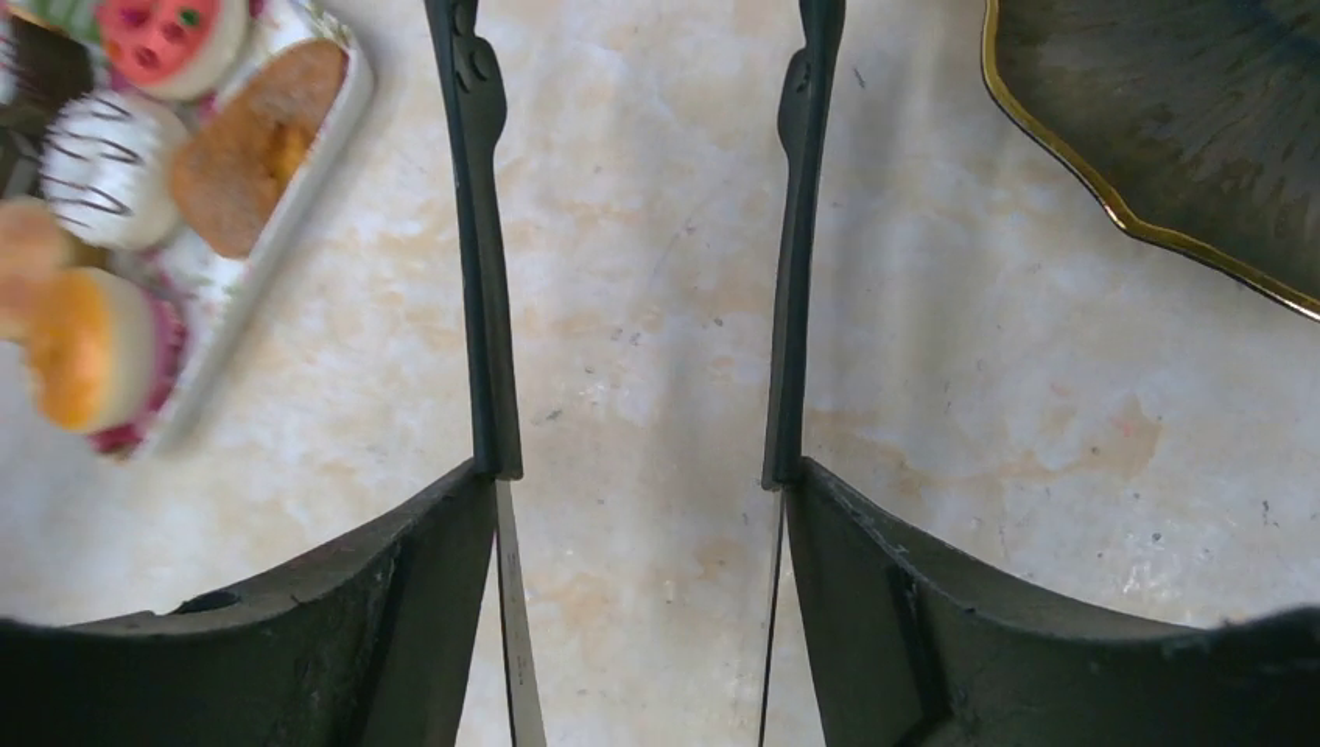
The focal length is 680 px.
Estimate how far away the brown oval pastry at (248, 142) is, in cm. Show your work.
Physical size ~ 8.9 cm
Edge pixels: (197, 231), (306, 42)
Size in the image = sqrt((306 - 197)**2 + (231 - 42)**2) = 218 px
Distance = focal length * physical size / size in the image = 680 * 8.9 / 218 = 27.8 cm
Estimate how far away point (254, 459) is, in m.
0.278
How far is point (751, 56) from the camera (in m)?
0.217
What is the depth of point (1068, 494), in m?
0.172
